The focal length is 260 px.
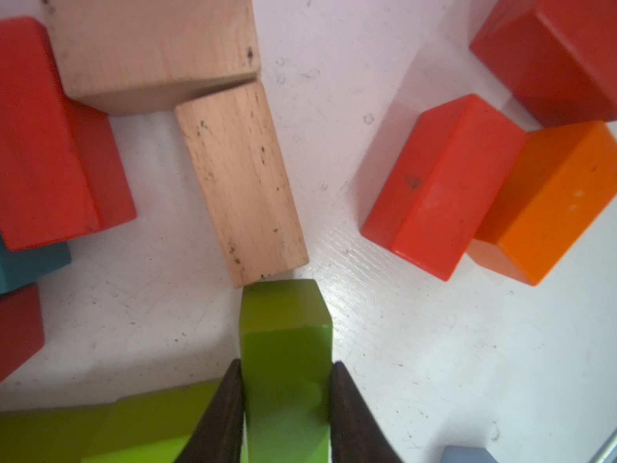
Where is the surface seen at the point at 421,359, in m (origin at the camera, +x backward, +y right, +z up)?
(-0.144, 0.058, -0.062)

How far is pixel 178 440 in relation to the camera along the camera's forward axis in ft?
0.306

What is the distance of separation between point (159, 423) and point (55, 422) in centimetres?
5.0

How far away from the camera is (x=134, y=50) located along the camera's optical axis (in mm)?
69

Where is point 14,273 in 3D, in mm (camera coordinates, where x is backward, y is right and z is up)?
(-75, -95, -13)

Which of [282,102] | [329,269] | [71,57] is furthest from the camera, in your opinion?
[329,269]

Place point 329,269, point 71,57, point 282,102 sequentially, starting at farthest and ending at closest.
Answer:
point 329,269 > point 282,102 > point 71,57

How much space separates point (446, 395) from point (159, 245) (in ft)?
0.540

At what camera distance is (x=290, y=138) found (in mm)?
107

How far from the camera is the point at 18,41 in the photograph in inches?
2.45

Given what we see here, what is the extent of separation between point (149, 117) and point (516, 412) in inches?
9.35

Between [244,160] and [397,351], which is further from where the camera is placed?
[397,351]

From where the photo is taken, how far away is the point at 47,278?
0.098 meters

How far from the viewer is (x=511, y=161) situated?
0.338ft

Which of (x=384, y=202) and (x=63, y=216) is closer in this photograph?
(x=63, y=216)

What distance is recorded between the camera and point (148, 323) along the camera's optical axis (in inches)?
4.37

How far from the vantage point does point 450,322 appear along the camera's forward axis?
142 mm

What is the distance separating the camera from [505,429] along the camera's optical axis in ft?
0.546

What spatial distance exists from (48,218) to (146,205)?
31mm

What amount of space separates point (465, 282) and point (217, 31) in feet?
0.475

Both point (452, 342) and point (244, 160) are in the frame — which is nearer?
point (244, 160)

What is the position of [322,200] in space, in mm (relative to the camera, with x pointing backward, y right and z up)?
(-116, 5, 13)

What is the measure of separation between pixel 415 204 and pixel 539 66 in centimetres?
6.9
